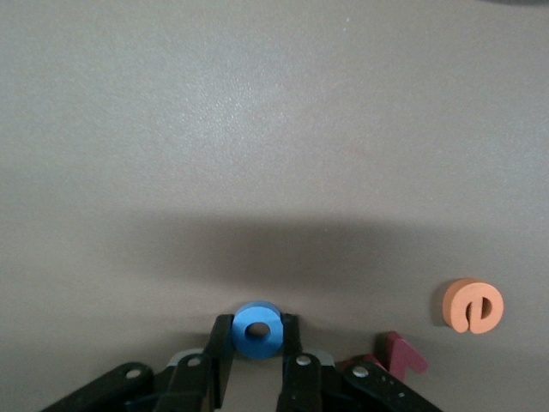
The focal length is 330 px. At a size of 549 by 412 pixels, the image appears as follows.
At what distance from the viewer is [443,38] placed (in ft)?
0.490

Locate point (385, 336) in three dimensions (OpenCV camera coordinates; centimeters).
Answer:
(5.3, 6.2, 16.2)

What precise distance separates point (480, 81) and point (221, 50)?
11.9 centimetres

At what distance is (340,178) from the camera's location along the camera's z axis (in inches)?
6.07

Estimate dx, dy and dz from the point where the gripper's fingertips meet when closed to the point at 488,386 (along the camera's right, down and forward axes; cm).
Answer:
(11.7, 2.7, 0.2)

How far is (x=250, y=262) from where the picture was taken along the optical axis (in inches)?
6.17

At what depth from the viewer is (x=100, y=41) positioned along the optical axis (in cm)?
14.5

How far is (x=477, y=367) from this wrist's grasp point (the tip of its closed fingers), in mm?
112

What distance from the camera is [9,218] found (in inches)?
5.94

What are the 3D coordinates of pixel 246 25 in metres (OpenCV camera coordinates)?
(-0.014, -0.082, 0.146)

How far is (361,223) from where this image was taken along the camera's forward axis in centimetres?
15.6

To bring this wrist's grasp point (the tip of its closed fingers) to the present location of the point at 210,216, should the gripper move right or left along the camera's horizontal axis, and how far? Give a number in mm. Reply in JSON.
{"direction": "left", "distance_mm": 20}

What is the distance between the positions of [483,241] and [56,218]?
0.202m

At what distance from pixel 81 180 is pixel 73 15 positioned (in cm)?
7.2

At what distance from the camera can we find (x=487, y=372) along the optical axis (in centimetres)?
16.6

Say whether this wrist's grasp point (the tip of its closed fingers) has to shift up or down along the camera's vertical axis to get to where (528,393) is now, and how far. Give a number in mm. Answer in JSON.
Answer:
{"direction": "down", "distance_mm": 31}

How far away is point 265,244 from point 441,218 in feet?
0.277

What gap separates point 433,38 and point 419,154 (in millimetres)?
53

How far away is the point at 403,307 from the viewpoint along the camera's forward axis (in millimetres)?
161

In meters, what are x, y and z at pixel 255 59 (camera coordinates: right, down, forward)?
(-0.010, -0.067, 0.148)

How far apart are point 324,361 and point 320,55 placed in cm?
13.9

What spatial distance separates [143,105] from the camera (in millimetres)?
148
